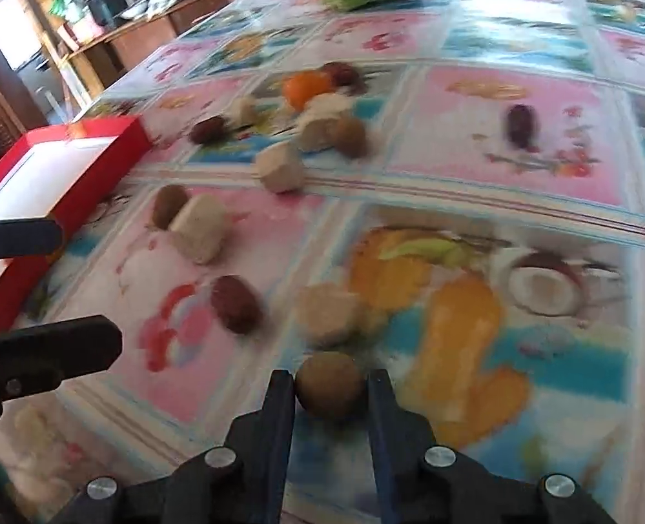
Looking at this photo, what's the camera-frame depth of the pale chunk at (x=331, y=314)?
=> The camera is 13.6cm from the pale chunk at (x=331, y=314).
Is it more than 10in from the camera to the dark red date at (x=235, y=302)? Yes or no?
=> no
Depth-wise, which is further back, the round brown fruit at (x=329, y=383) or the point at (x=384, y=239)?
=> The farther one is the point at (x=384, y=239).
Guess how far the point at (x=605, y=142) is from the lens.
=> The point at (x=605, y=142) sits about 17.1cm away.
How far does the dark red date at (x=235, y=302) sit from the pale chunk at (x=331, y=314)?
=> approx 3.8cm
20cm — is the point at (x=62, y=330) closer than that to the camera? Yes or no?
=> yes
